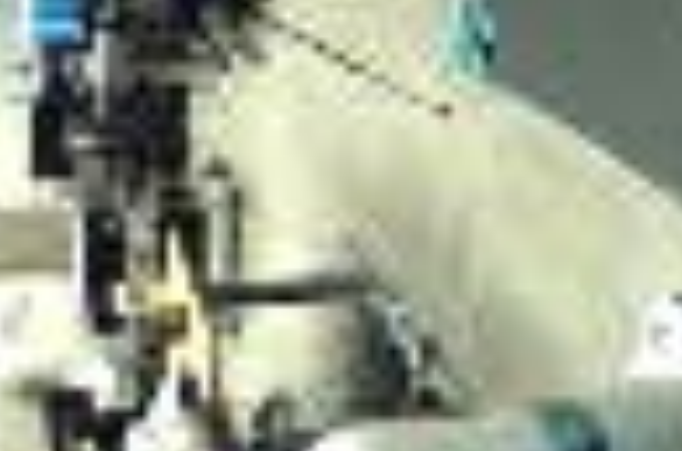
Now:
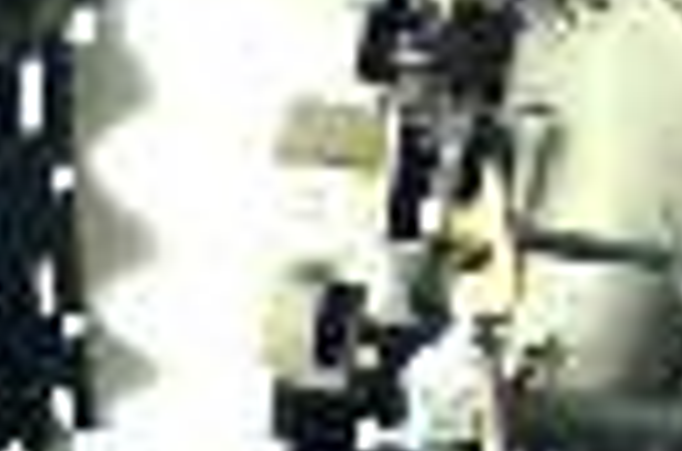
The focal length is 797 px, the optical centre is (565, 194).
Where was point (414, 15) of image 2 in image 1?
[79, 100]
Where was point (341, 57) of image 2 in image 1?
[13, 157]
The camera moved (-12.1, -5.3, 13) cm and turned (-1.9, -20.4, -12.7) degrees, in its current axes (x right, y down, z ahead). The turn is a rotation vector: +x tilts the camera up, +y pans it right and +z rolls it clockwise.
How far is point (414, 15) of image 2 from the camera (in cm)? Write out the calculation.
Same point in image 1: (79, 100)
Lens distortion: too large to triangulate
Estimated depth ≈ 546.3 cm
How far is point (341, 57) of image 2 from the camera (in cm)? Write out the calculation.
Same point in image 1: (13, 157)
Lens distortion: too large to triangulate
Estimated depth ≈ 568.0 cm
